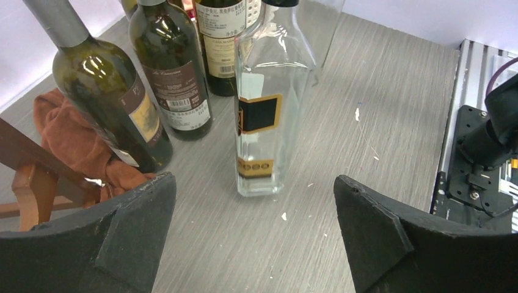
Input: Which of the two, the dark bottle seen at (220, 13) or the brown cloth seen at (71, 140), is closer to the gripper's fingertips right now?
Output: dark bottle
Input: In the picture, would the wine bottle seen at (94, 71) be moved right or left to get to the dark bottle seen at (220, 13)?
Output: right
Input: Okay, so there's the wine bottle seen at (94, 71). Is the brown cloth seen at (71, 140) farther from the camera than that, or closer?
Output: farther
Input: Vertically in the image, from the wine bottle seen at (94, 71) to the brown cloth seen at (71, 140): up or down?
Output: down
